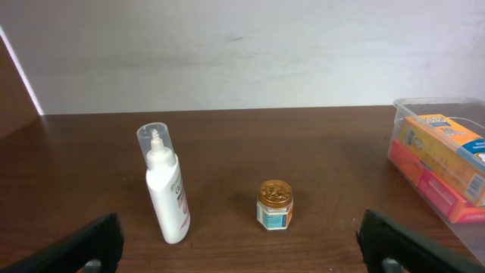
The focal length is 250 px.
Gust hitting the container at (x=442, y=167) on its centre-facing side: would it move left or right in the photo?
Right
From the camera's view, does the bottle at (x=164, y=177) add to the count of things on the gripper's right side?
No
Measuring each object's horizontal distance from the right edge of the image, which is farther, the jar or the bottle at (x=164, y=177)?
The bottle
